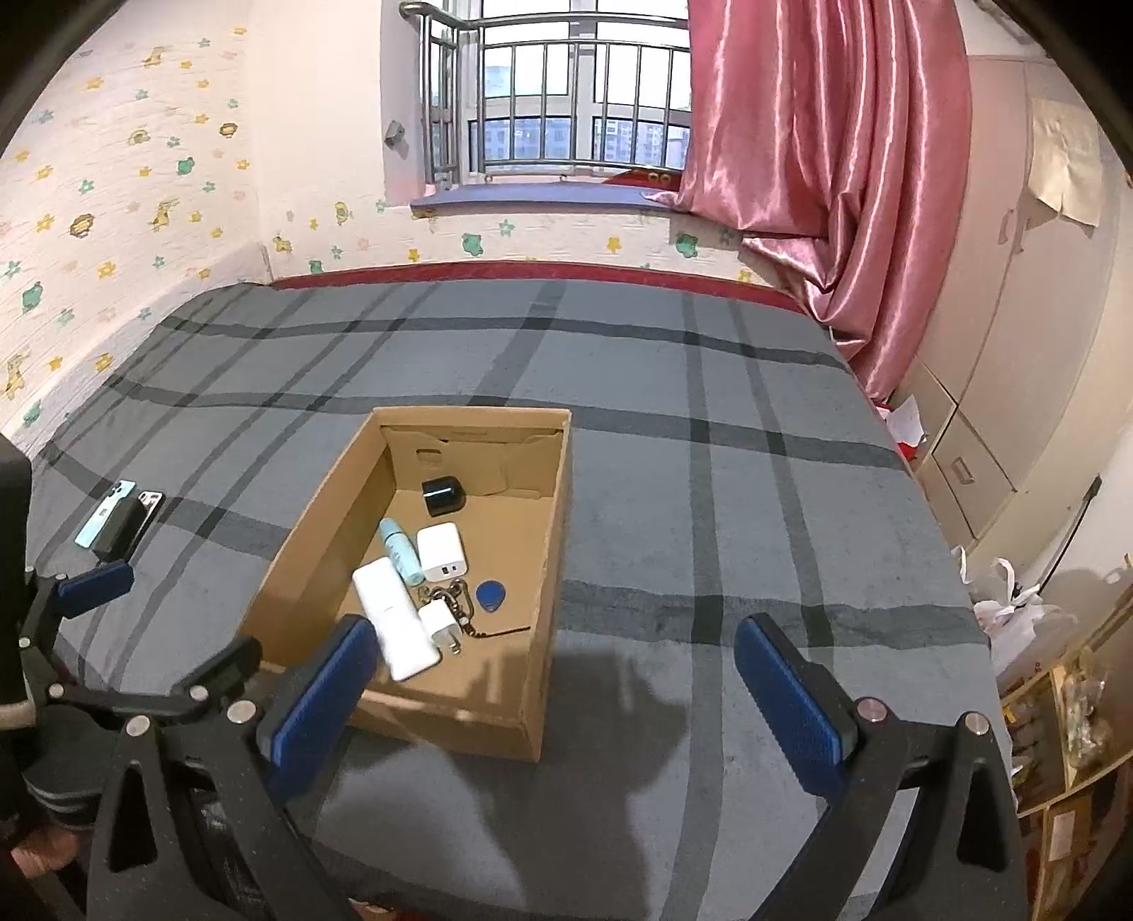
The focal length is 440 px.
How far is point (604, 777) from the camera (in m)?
0.274
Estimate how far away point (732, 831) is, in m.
0.231
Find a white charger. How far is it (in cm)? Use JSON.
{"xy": [443, 551], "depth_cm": 40.3}
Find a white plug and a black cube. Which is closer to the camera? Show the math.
White plug: pixel (440, 624), depth ≈ 34.4 cm
Black cube: pixel (443, 496), depth ≈ 45.1 cm
Comparison: 34.4 < 45.1
Closer: white plug
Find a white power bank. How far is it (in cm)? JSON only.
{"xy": [394, 628], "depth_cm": 34.9}
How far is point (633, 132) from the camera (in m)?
1.364
